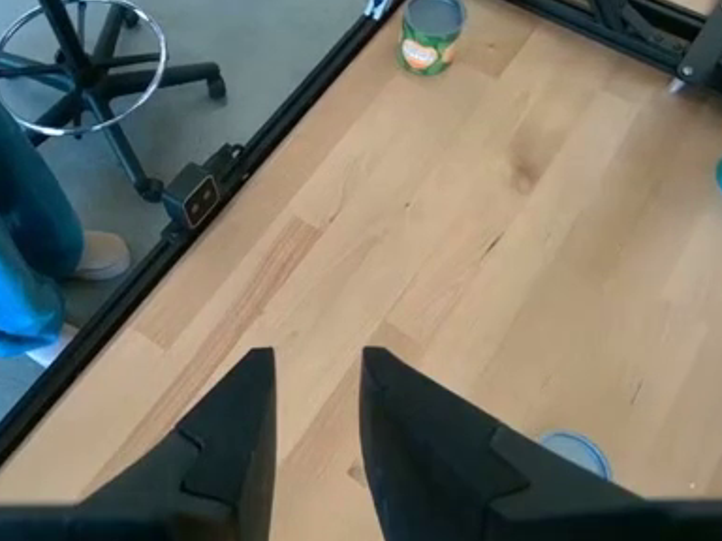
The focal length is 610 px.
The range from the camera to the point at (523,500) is 6.3 cm.
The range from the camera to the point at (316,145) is 63.7 cm.
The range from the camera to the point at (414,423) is 8.4 cm.
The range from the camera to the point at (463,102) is 67.4 cm.
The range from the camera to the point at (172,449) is 6.3 cm.
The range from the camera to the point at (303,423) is 51.5 cm.
